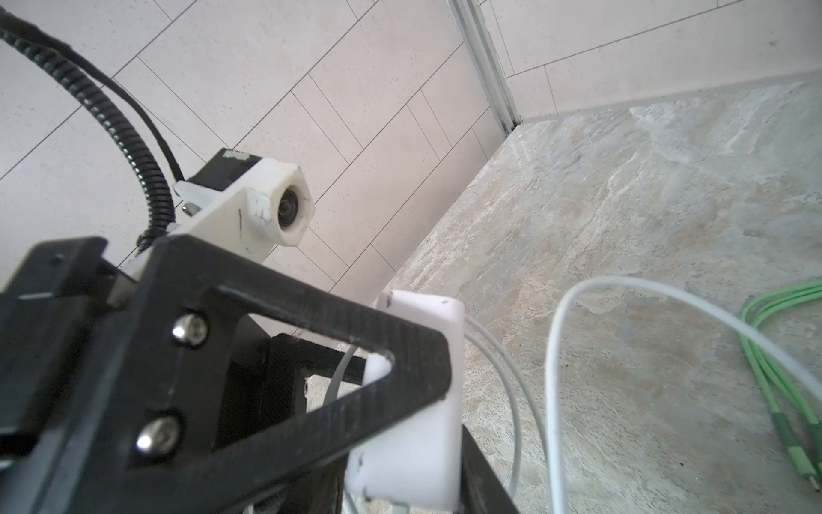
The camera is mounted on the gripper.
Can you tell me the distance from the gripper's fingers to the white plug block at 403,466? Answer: Looks like 2.7 cm.
